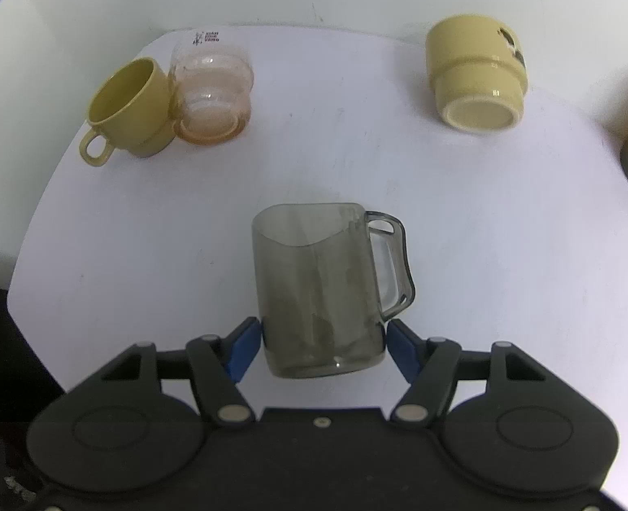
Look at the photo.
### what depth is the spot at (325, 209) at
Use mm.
131

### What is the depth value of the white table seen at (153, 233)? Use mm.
182

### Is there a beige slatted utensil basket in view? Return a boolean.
false

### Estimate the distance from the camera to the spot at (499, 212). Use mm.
160

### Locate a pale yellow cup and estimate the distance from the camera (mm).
(476, 76), 118 millimetres

